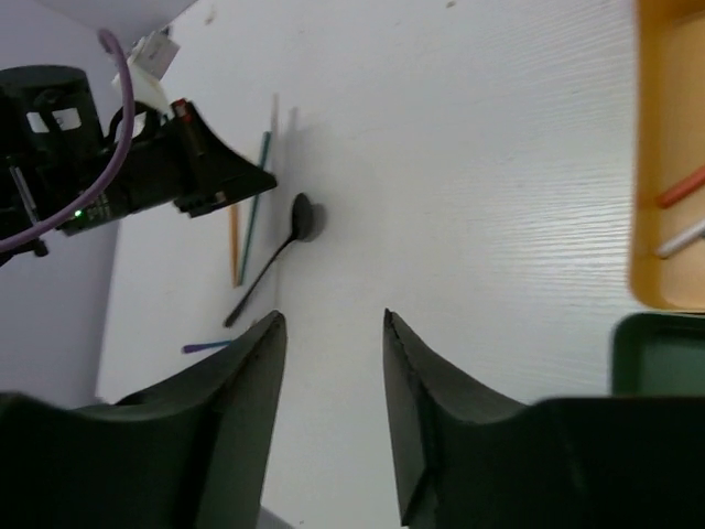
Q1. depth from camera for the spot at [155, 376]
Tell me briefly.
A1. From where the picture was taken, the spot at [155, 376] is about 25.6 inches away.

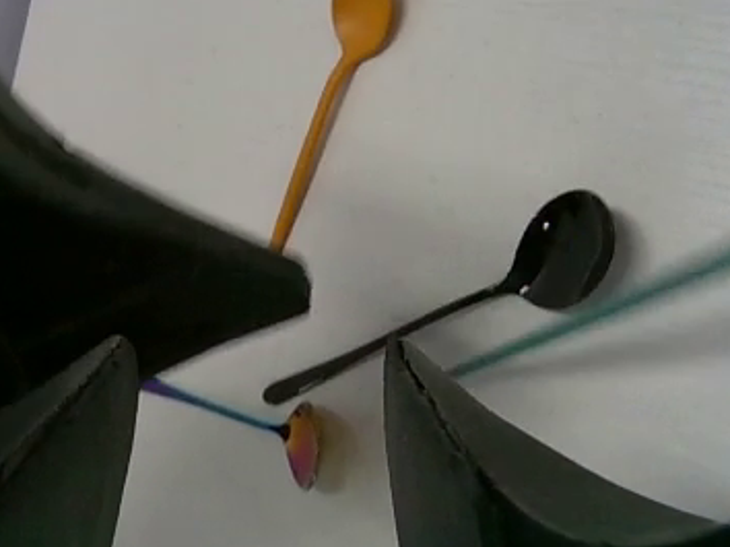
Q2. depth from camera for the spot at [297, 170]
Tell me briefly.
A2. From where the picture was taken, the spot at [297, 170] is about 16.1 inches away.

